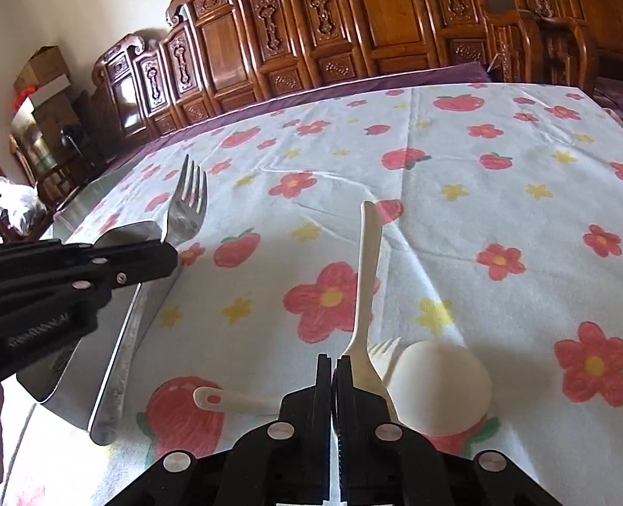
What's the z-distance of point <194, 366> from the camera? Use a full sentence.
Measured from the camera, point <194, 366> is 22.3 centimetres away.
What is the Euclidean distance between point <147, 94> and the white spoon at <437, 384>? Use a full sentence.
A string stretched from point <147, 94> to the white spoon at <437, 384> would measure 183.9 centimetres.
How far is point <532, 361> away from point <515, 345>? Use a full sentence.
The distance from point <532, 361> to point <515, 345> is 1.5 centimetres.
Guess how far point <147, 94> is from the lens. Use a full sentence.
Relative to the camera, point <147, 94> sits at a depth of 144.7 centimetres.
Distance from point <104, 55> to point <194, 366>? Use a full sentence.
Measured in 3D, the distance from point <194, 366> to point <104, 55> is 202.0 centimetres.
